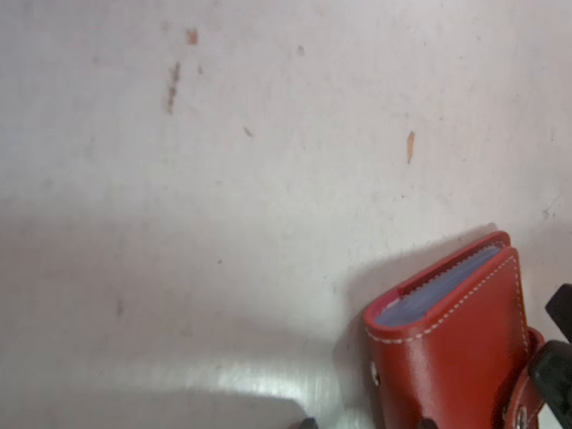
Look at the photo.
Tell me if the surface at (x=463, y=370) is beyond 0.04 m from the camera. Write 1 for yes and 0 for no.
1
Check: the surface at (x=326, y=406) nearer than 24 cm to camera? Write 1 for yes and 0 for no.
1
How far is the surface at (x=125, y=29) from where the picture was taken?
The depth is 7.8 cm.
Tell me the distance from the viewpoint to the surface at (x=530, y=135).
14.1 cm, roughly.
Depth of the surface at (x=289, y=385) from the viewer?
9.1 cm, roughly.
